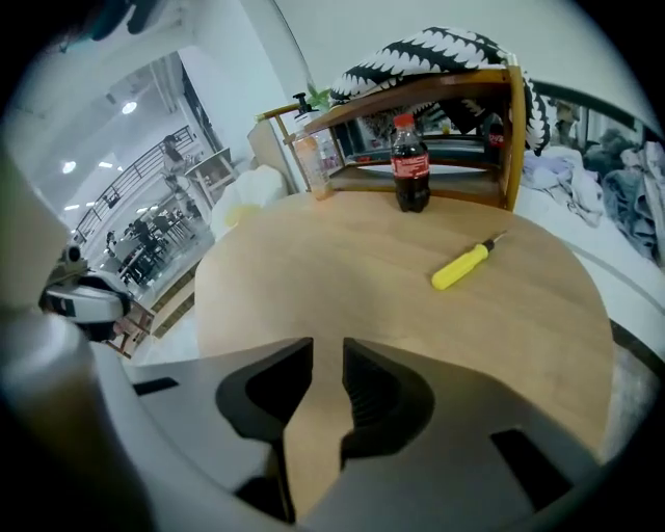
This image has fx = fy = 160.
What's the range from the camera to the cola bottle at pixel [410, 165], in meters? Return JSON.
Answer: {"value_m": 0.203}
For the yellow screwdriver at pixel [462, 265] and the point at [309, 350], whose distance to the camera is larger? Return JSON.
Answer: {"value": "yellow screwdriver at pixel [462, 265]"}
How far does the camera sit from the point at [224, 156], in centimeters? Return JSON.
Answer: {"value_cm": 146.6}
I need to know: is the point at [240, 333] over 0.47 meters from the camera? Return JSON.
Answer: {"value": false}
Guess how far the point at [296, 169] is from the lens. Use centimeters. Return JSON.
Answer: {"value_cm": 112.5}
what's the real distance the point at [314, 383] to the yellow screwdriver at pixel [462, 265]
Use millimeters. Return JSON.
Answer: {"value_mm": 197}
